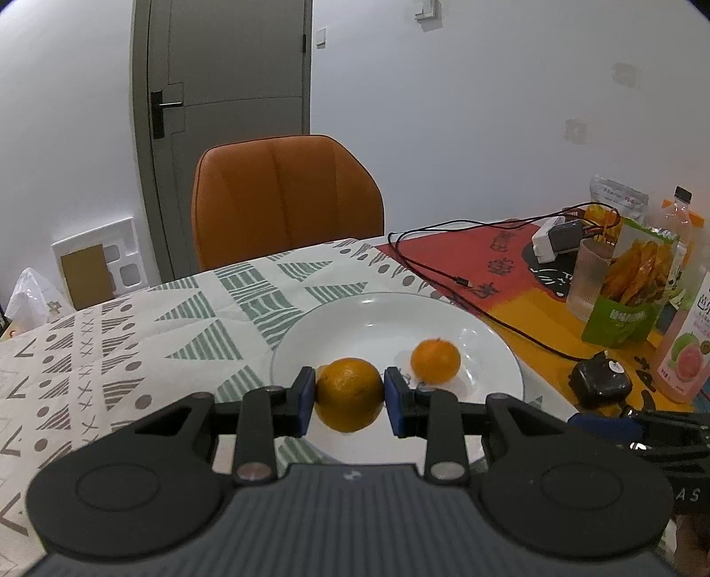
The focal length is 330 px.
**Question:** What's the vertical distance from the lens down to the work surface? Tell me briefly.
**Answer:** The camera is at 0.217 meters.

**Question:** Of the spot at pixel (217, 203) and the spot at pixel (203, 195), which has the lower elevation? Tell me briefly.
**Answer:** It's the spot at pixel (217, 203).

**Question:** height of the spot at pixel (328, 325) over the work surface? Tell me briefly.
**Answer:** Its height is 0.028 meters.

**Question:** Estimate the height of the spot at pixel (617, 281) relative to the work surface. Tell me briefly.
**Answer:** It's 0.090 meters up.

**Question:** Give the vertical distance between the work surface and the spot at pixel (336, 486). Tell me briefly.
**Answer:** Its height is 0.157 meters.

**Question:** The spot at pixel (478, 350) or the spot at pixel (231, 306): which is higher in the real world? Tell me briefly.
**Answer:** It's the spot at pixel (478, 350).

